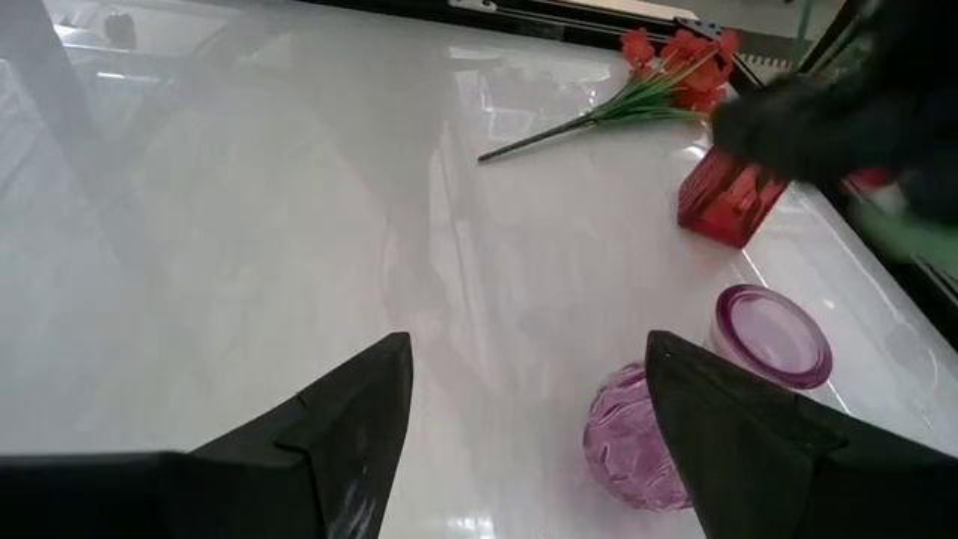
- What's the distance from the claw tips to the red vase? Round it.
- 28 centimetres
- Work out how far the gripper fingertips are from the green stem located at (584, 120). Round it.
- 34 centimetres
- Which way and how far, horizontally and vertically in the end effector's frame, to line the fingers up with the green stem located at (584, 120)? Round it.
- right by 7 centimetres, then up by 3 centimetres
